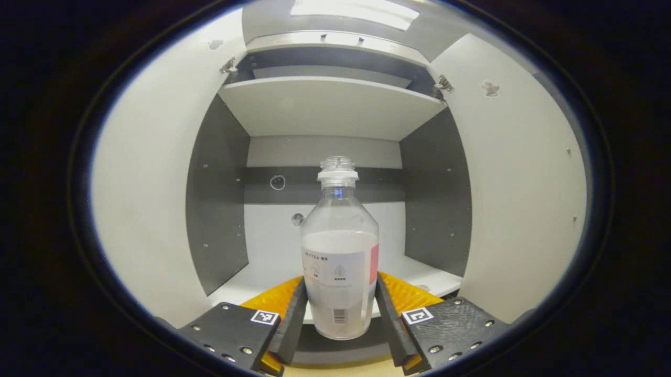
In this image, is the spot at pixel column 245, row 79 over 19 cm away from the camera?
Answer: Yes
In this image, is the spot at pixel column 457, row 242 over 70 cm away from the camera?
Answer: No
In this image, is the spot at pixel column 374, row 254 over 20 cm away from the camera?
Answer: No
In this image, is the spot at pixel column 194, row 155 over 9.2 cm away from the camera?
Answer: Yes
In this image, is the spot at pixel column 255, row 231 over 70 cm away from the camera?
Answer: No
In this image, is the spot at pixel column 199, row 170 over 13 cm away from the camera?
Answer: Yes
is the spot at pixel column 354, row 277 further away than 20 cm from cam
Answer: No
